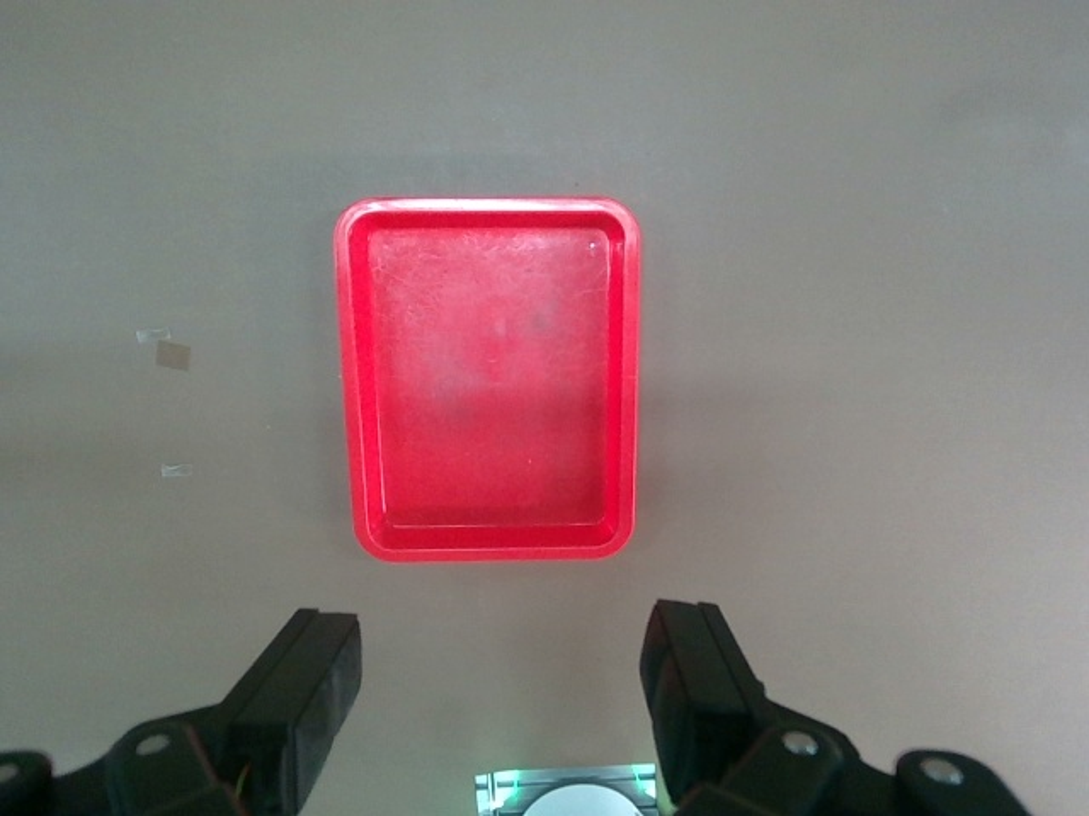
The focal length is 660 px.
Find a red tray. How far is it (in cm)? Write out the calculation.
Position in the image: (489, 313)
Endpoints: (486, 199), (486, 558)
Span in pixels = 558 − 199 = 359 px
Physical span ≈ 32.8 cm
Depth = focal length × physical span ÷ span in pixels = 660 × 32.8 ÷ 359 = 60.3 cm
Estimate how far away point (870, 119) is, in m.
0.579
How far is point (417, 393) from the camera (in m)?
0.621
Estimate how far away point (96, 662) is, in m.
0.671
